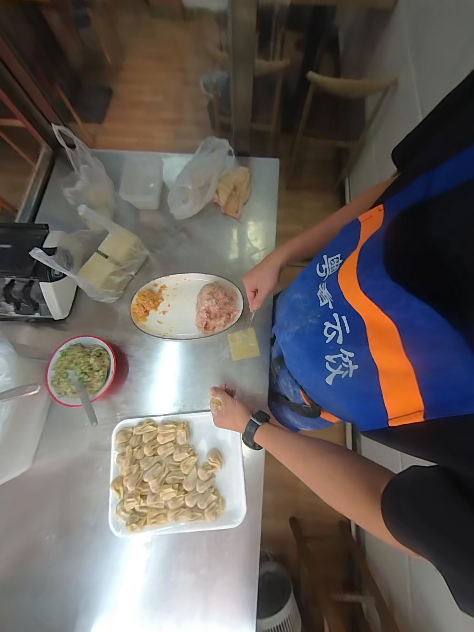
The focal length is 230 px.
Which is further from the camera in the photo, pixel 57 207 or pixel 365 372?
pixel 57 207

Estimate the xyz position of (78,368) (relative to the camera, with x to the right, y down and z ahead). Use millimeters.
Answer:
(-377, 126, 542)

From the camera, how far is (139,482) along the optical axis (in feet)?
1.766

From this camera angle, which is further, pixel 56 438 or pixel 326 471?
pixel 56 438

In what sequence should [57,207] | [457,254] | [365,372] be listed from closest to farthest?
[457,254] → [365,372] → [57,207]

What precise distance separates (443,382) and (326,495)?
0.274 m

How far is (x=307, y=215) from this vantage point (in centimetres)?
192.7

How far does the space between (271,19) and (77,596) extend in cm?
266.0

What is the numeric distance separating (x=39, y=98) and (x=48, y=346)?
0.860 meters

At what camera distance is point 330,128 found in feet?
4.906

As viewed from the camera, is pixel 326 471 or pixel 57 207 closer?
pixel 326 471

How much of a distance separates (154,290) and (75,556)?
2.188 ft

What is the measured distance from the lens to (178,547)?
21.40 inches

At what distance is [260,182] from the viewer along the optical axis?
0.791m

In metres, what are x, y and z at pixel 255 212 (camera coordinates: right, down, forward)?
(0.063, -0.356, 0.778)

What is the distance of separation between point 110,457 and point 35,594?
0.300 metres

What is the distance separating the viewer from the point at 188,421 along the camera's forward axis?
1.937 ft

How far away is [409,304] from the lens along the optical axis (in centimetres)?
19.3

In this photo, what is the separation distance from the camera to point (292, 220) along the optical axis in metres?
1.923

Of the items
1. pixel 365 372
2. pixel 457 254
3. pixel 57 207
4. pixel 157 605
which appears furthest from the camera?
pixel 57 207

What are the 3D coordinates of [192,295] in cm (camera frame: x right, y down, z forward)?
(-13.1, -6.1, 67.2)

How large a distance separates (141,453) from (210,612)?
0.376 m

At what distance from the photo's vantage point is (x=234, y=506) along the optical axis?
0.546 metres
